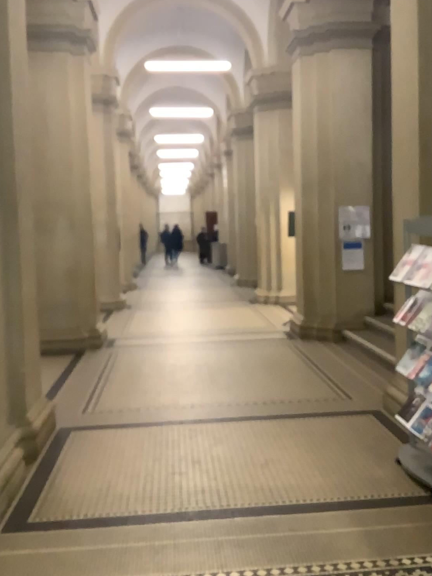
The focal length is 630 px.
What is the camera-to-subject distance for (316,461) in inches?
163

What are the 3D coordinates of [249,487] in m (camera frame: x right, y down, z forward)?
(0.20, 1.18, 3.79)

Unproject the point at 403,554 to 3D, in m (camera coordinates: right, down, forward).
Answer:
(0.88, 1.25, 3.01)

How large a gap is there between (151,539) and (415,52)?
3763mm

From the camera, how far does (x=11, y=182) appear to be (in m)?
4.25

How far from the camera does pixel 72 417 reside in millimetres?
5072

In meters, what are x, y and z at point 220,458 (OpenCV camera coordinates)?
(0.03, 1.13, 4.25)

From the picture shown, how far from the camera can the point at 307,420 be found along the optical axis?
16.2 ft

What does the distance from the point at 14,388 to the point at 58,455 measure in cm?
55

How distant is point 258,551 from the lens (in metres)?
3.08

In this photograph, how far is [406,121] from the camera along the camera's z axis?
4.69 m

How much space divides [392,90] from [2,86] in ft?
9.52

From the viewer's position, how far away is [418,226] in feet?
13.5

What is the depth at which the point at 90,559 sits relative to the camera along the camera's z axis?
3.07m

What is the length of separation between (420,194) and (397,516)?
91.7 inches

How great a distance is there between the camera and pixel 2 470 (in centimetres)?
365
